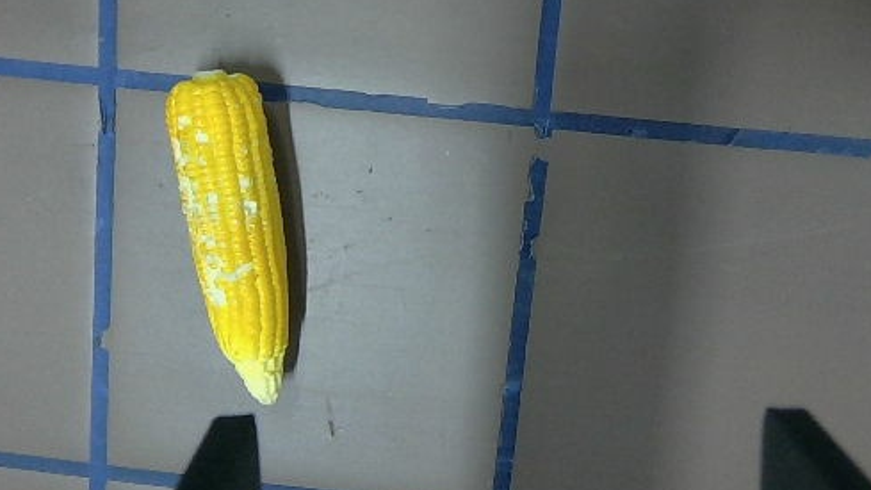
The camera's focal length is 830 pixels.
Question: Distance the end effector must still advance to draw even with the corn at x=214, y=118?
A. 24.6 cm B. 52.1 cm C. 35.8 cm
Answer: A. 24.6 cm

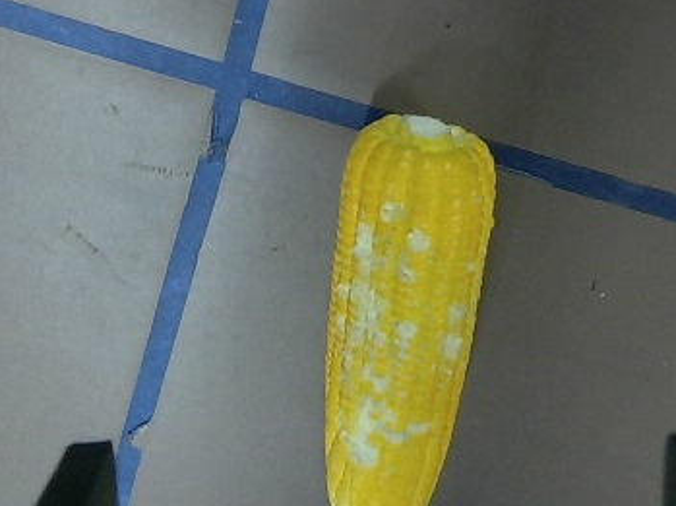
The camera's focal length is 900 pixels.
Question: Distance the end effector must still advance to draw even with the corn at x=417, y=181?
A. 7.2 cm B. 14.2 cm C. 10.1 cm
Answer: C. 10.1 cm

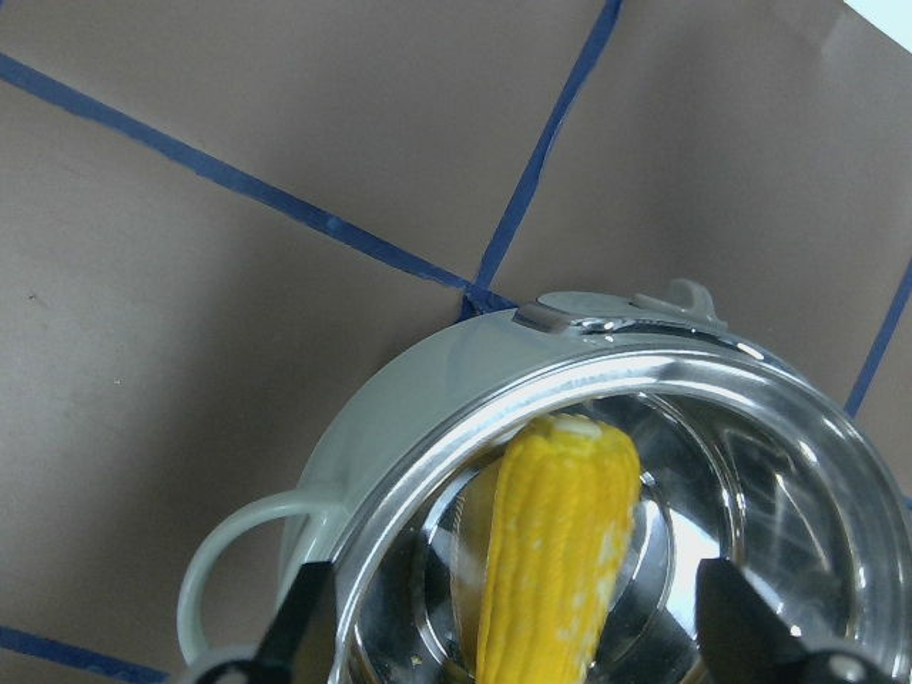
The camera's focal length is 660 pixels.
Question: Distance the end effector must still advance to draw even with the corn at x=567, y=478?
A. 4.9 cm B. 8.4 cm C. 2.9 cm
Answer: B. 8.4 cm

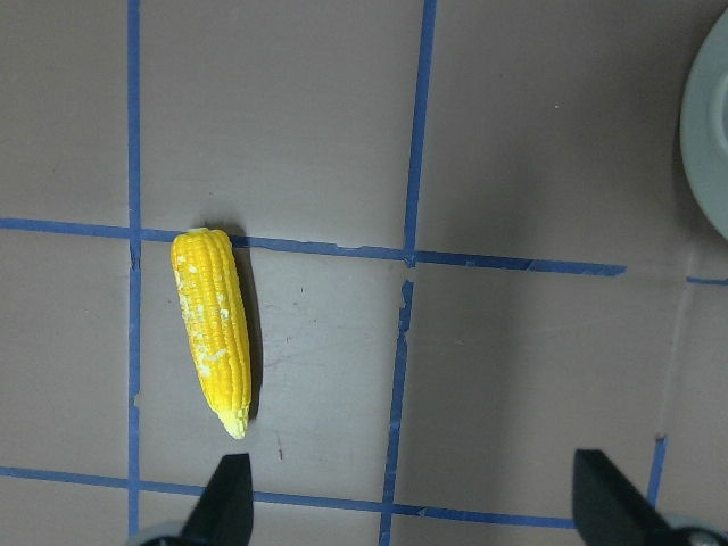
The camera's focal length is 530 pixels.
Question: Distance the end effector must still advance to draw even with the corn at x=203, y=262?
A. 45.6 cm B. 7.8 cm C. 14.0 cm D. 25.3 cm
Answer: D. 25.3 cm

